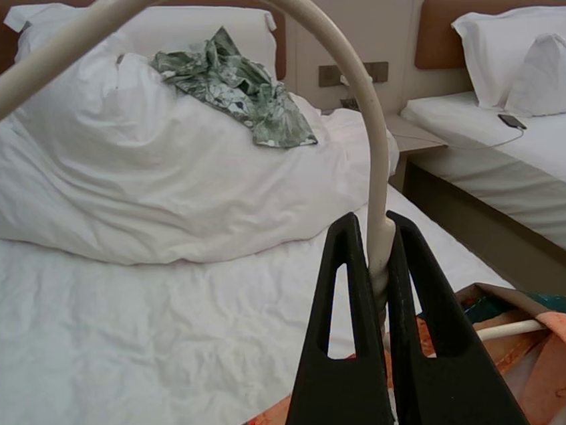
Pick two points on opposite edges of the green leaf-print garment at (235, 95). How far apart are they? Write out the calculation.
Physical size ≈ 32.8 cm
Endpoints: (188, 49), (291, 148)
Size in the image = sqrt((291 - 188)^2 + (148 - 49)^2) = 143 px
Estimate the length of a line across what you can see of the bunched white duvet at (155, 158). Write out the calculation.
Physical size ≈ 38.2 cm
Endpoints: (132, 264), (172, 87)
Size in the image = sqrt((172 - 132)^2 + (264 - 87)^2) = 181 px
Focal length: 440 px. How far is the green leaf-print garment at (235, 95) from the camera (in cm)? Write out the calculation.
Distance = focal length * physical size / size in the image = 440 * 32.8 / 143 = 100.9 cm
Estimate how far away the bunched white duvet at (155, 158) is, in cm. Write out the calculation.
Distance = focal length * physical size / size in the image = 440 * 38.2 / 181 = 92.9 cm
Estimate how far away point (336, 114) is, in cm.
137.4
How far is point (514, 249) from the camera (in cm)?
170.9
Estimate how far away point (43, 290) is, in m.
0.839
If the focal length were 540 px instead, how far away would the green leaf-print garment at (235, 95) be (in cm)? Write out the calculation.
Distance = focal length * physical size / size in the image = 540 * 32.8 / 143 = 123.9 cm
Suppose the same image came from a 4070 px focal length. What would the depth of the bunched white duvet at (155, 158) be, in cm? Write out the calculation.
Distance = focal length * physical size / size in the image = 4070 * 38.2 / 181 = 859.0 cm
